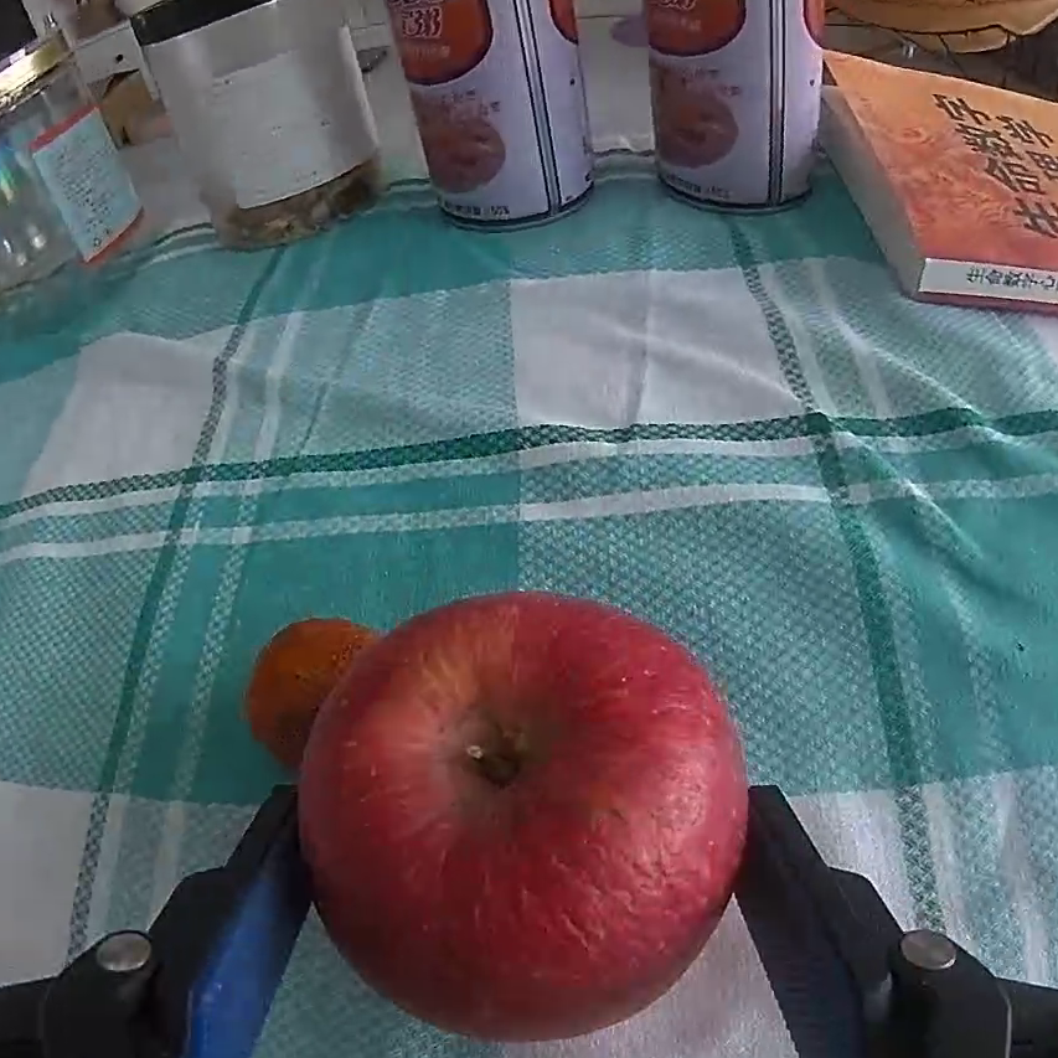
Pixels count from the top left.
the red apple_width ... 0.060 m
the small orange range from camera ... 0.140 m
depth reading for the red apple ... 0.090 m
